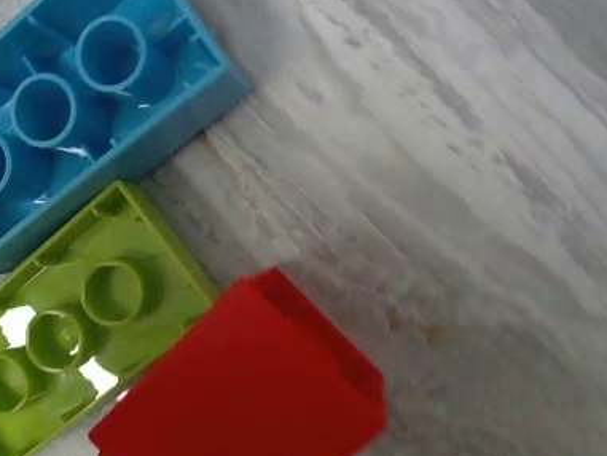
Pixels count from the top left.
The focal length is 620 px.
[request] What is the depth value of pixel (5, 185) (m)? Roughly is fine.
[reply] That's 0.11 metres.
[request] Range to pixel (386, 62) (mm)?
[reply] Roughly 123 millimetres from the viewpoint.
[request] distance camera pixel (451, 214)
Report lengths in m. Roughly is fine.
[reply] I'd say 0.12 metres.
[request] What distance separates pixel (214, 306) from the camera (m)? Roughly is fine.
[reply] Looks like 0.10 metres.
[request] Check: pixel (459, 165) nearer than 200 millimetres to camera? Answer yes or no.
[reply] Yes
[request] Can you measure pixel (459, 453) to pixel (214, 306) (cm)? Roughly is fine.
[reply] My estimate is 6 centimetres.
